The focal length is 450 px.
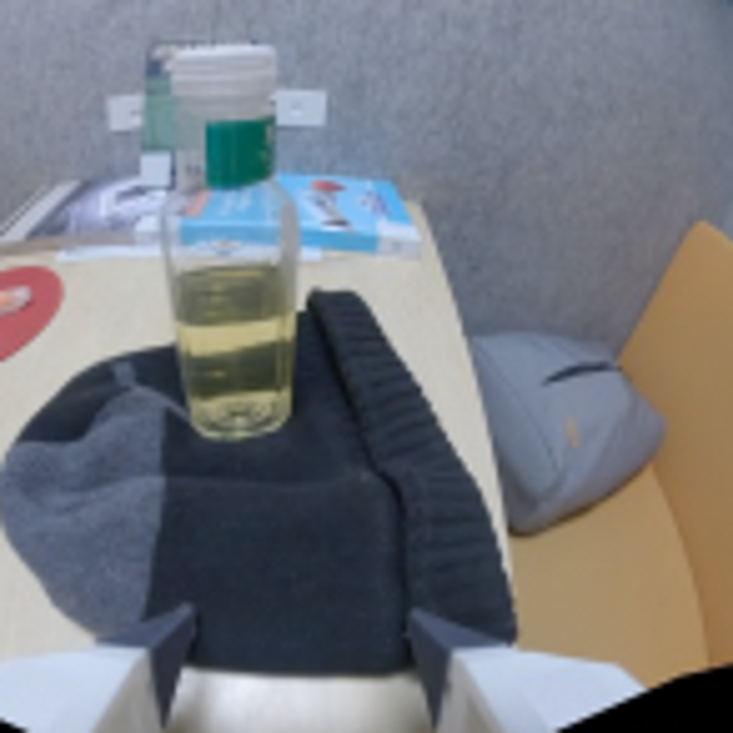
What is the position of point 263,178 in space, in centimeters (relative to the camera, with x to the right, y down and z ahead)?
(-3.8, -7.7, 16.1)

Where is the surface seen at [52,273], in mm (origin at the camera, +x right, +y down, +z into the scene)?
(-308, -104, 353)

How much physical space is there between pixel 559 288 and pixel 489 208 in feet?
0.702

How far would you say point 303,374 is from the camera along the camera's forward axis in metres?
0.276

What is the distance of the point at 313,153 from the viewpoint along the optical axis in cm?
54.5

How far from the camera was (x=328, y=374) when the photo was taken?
276mm

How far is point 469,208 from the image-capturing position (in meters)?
0.621

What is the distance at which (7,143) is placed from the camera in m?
0.420

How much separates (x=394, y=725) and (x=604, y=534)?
573mm

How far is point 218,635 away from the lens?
0.141 meters

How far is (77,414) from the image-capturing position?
19.3 cm

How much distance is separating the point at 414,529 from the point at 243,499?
0.241 ft

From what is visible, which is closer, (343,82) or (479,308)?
(343,82)

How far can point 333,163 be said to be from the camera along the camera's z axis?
557 millimetres

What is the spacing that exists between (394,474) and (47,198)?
589 mm

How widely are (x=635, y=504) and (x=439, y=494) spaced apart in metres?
0.657

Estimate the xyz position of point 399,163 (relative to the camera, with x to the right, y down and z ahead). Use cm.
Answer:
(5.5, -28.4, 56.7)

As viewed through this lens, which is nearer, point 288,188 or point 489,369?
point 288,188

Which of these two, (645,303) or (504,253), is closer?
(504,253)

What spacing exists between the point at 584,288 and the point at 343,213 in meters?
0.497

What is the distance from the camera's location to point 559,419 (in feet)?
1.690

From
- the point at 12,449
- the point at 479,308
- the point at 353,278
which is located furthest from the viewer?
the point at 479,308

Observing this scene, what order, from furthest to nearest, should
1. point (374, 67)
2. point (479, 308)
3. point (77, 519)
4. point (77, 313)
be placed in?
point (479, 308) → point (374, 67) → point (77, 313) → point (77, 519)
